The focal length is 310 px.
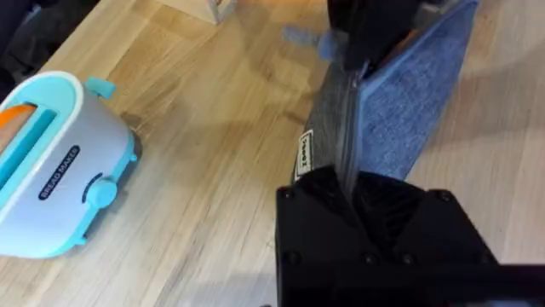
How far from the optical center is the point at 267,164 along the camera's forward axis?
0.949ft

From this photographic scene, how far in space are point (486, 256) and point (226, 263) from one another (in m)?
0.195

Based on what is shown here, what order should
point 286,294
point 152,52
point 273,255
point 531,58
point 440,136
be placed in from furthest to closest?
1. point 152,52
2. point 531,58
3. point 440,136
4. point 273,255
5. point 286,294

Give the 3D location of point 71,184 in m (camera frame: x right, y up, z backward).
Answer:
(-0.150, -0.021, -0.235)

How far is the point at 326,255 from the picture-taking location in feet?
0.358

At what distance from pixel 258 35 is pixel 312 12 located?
6.8 centimetres

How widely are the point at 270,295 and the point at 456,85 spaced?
25.8cm

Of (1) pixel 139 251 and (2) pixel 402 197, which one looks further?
(1) pixel 139 251

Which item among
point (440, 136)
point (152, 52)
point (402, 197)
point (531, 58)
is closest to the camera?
point (402, 197)

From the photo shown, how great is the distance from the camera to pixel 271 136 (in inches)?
11.84

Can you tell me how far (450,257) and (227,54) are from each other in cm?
30.4

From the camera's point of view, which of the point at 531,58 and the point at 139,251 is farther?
the point at 531,58

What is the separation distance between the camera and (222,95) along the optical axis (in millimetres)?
326

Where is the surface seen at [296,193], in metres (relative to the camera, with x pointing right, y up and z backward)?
(0.012, -0.017, -0.143)

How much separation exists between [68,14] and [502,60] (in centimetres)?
210.5

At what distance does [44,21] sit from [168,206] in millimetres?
2031

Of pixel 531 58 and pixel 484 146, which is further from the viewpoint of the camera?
pixel 531 58

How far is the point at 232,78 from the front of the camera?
334 millimetres

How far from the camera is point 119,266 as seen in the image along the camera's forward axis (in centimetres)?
26.8

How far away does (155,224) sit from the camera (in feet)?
0.916

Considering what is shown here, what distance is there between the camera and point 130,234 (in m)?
0.278

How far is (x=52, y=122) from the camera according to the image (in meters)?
0.222

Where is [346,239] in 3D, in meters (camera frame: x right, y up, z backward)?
(0.028, -0.031, -0.116)
